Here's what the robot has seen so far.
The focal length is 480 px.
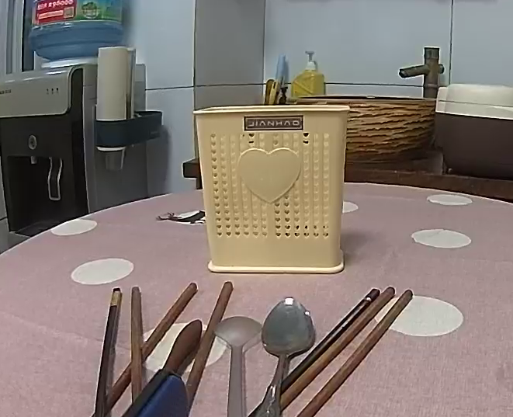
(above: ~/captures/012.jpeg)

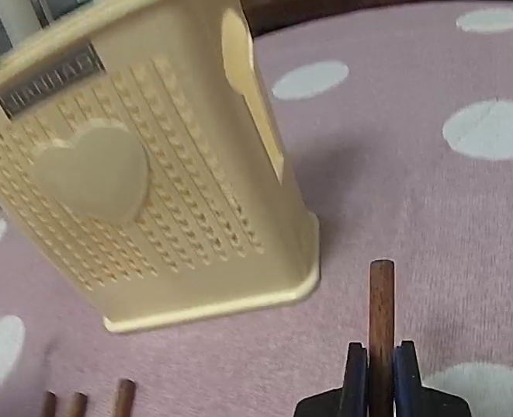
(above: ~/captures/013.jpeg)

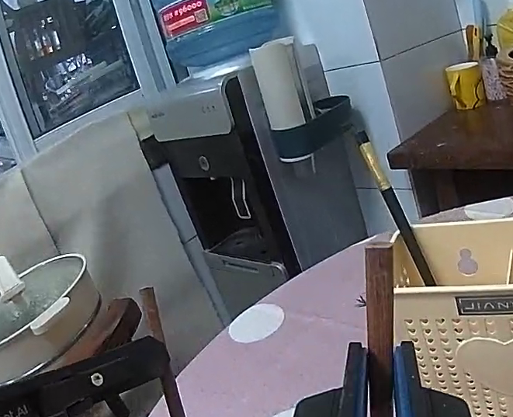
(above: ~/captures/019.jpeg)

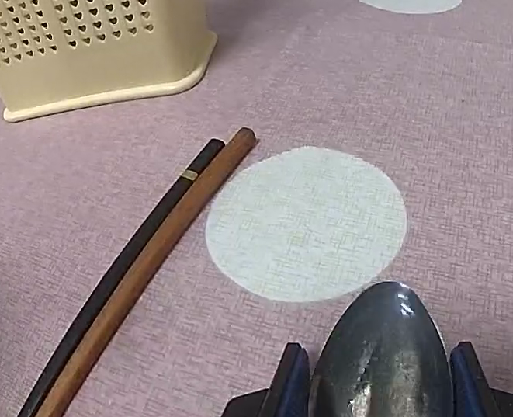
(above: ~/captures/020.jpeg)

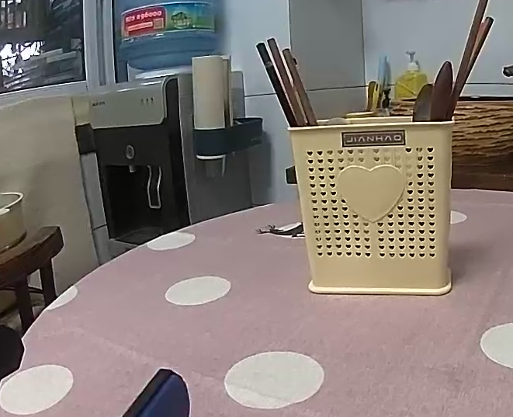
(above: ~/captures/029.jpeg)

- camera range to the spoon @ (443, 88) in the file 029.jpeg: 13.7in.
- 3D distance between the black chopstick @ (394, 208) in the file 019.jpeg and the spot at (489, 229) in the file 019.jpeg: 2.4in.
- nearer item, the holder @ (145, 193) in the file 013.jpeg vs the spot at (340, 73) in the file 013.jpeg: The holder @ (145, 193) in the file 013.jpeg.
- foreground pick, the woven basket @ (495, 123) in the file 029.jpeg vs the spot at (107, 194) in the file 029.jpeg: The woven basket @ (495, 123) in the file 029.jpeg.
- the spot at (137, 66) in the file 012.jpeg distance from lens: 47.9in.
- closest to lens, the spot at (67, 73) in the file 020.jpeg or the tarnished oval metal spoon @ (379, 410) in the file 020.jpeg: The tarnished oval metal spoon @ (379, 410) in the file 020.jpeg.
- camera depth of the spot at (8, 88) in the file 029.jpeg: 44.7in.
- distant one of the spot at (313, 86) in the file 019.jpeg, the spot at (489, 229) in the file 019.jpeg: The spot at (313, 86) in the file 019.jpeg.
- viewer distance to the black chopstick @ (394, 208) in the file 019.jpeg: 11.3in.
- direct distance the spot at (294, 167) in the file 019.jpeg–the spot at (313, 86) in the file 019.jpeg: 8.1in.
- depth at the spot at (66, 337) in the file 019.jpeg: 25.7in.
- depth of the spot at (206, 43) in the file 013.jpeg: 6.1in.
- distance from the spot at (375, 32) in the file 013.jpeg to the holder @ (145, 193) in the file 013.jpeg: 13.9in.
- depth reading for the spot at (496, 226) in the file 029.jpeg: 21.9in.
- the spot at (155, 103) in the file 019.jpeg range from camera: 42.5in.
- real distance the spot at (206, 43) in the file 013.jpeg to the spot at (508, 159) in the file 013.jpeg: 7.3in.
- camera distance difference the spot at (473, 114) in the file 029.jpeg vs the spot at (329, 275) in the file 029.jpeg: 17.6in.
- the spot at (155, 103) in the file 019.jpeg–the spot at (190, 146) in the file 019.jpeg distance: 5.5in.
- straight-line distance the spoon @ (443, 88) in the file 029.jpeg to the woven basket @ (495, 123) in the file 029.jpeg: 24.8in.
